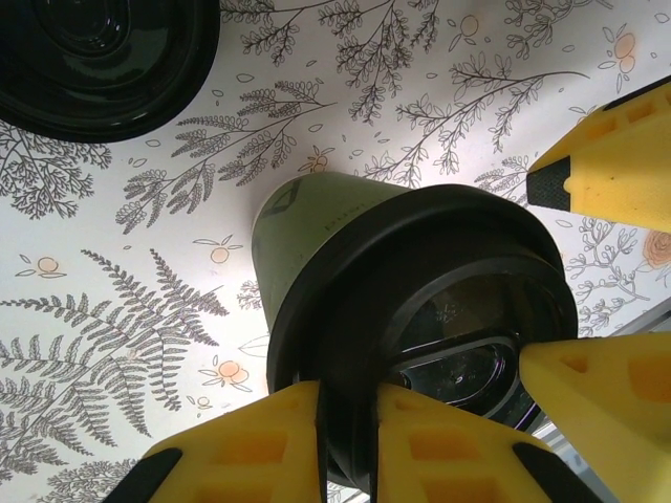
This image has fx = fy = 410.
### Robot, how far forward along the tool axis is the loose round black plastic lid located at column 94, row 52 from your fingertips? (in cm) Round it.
approx. 9 cm

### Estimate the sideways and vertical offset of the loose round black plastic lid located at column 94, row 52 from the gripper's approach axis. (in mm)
left 89 mm, up 73 mm

